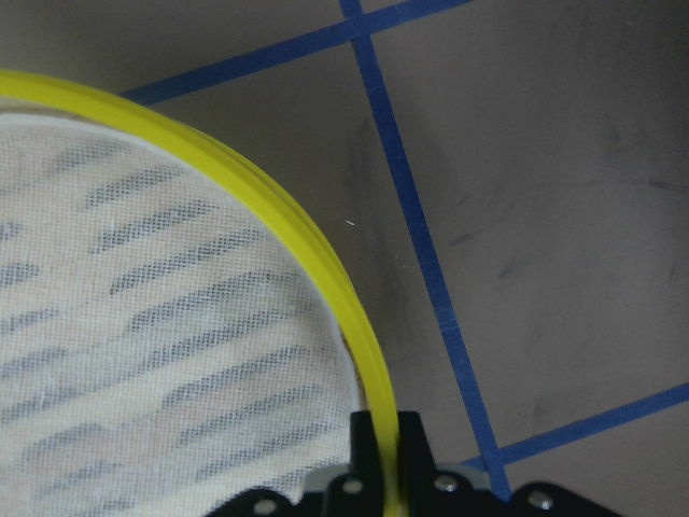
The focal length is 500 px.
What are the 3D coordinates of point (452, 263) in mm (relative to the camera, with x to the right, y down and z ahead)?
(53, 4, 262)

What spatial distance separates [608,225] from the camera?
0.869 ft

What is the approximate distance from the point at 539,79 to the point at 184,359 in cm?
21.9

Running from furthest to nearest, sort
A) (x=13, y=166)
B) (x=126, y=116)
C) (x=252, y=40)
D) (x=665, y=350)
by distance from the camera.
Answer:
(x=665, y=350) → (x=252, y=40) → (x=13, y=166) → (x=126, y=116)

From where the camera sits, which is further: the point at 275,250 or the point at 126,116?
the point at 275,250

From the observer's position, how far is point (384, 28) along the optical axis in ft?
0.827

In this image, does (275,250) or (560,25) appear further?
(560,25)

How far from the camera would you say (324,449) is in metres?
0.176

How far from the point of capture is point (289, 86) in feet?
0.825

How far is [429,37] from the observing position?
0.253 metres

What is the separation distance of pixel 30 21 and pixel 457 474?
277mm

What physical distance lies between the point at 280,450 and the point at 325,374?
3.3cm

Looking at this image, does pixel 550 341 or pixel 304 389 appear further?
pixel 550 341

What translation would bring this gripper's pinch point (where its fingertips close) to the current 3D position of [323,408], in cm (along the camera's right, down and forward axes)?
(-2.0, -0.6, 1.5)

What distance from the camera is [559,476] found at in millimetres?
273

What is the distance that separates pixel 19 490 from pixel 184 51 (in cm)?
20.2

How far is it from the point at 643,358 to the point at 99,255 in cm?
27.1

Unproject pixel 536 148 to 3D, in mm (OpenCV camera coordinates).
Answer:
(97, -56, 260)

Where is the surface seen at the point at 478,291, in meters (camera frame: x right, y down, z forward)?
(0.067, 0.019, 0.264)

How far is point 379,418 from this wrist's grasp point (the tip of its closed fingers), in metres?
0.020

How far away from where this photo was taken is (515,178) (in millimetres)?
261

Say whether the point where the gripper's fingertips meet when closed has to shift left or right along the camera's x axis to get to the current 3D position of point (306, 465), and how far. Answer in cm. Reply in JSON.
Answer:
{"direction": "left", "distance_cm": 2.7}

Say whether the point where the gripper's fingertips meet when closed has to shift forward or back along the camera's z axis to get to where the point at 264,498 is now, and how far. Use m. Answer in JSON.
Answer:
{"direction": "back", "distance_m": 0.054}

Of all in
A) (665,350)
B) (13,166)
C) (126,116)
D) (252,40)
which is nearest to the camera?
(126,116)

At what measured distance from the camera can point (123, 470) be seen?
178 millimetres

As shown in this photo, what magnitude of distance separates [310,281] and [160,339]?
57mm

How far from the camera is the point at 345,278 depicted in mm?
147
